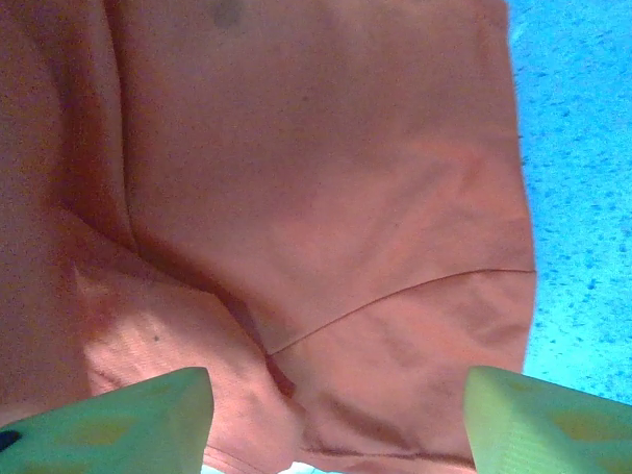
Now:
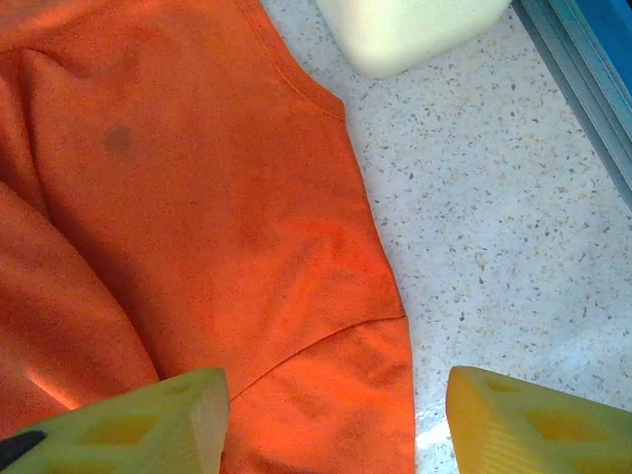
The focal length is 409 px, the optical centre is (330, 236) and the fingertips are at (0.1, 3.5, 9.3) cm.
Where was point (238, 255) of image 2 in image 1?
[349, 169]
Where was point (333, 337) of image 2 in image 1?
[444, 280]
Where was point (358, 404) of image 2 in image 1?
[459, 360]
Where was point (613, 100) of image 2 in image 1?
out of view
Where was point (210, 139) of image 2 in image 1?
[342, 27]
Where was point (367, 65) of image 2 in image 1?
out of view
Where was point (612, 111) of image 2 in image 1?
out of view
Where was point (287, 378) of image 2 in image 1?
[383, 318]
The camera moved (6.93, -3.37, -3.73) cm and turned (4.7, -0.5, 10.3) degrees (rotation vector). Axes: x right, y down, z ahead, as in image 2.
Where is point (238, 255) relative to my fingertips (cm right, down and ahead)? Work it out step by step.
Match in image 1: (349, 169)
Lens distortion: small
Without the rotation = (349, 169) rotated by (-4.7, 0.5, -10.3) degrees = (343, 200)
Shift in x = 343 - 238 = 105 px
Pixels from centre = 343 - 330 = 13 px
Depth = (focal length * move right - pixels from centre * move ahead) / shift = (409 * 6.93 - 13 * (-3.73)) / 105 = (2834.37 - (-48.49)) / 105 = 2882.86 / 105 = 27.5 cm
Right of the camera = (x - centre x) * depth / focal length = (238 - 330) * 27.5 / 409 = -6.2 cm
Down from the camera = (y - centre y) * depth / focal length = (255 - 236) * 27.5 / 409 = 1.3 cm
Offset = (right, down, depth) - fingertips = (-6.2, 1.3, 27.5) - (0.1, 3.5, 9.3) = (-6.3, -2.2, 18.2) cm
Would the fingertips close on that exact spot? no
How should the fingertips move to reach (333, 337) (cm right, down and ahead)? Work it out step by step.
Match in image 1: (444, 280)
Lens distortion: small
Without the rotation = (444, 280) rotated by (-4.7, 0.5, -10.3) degrees = (458, 292)
Shift in x = 458 - 333 = 125 px
Pixels from centre = 458 - 330 = 128 px
Depth = (focal length * move right - pixels from centre * move ahead) / shift = (409 * 6.93 - 128 * (-3.73)) / 125 = (2834.37 - (-477.44)) / 125 = 3311.81 / 125 = 26.5 cm
Right of the camera = (x - centre x) * depth / focal length = (333 - 330) * 26.5 / 409 = 0.2 cm
Down from the camera = (y - centre y) * depth / focal length = (337 - 236) * 26.5 / 409 = 6.5 cm
Offset = (right, down, depth) - fingertips = (0.2, 6.5, 26.5) - (0.1, 3.5, 9.3) = (0.1, 3.0, 17.2) cm
Would the fingertips close on that exact spot? no
